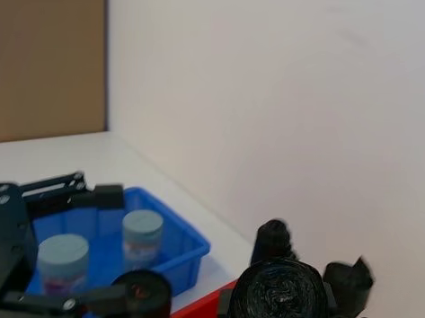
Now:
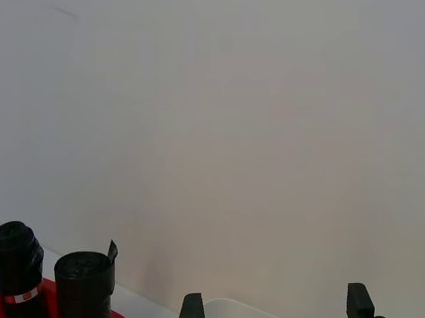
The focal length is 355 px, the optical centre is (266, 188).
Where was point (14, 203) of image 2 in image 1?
[232, 196]
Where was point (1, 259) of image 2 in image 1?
[264, 251]
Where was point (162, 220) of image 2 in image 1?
[388, 245]
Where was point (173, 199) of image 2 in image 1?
[411, 228]
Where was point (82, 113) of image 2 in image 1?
[333, 129]
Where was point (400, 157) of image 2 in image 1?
out of view
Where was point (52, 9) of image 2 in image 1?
[336, 33]
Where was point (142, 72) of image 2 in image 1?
[419, 99]
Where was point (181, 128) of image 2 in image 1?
out of view
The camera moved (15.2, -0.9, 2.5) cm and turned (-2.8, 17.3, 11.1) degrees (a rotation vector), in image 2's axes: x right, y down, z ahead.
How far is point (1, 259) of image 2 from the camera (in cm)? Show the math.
Match in image 1: (264, 251)
Lens distortion: small
Without the rotation = (264, 251) rotated by (2.8, -17.3, -11.1) degrees = (166, 245)
Shift in x = 166 − 1 = 165 px
Pixels from centre = 166 − 266 = -100 px
Depth = (focal length × move right − pixels from centre × move ahead) / shift = (355 × 15.2 − (-100) × 2.5) / 165 = (5396 − (-250)) / 165 = 5646 / 165 = 34.2 cm
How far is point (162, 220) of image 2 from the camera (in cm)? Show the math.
Match in image 1: (388, 245)
Lens distortion: small
Without the rotation = (388, 245) rotated by (2.8, -17.3, -11.1) degrees = (283, 212)
Shift in x = 283 − 162 = 121 px
Pixels from centre = 283 − 266 = 17 px
Depth = (focal length × move right − pixels from centre × move ahead) / shift = (355 × 15.2 − 17 × 2.5) / 121 = (5396 − 42.5) / 121 = 5353.5 / 121 = 44.2 cm
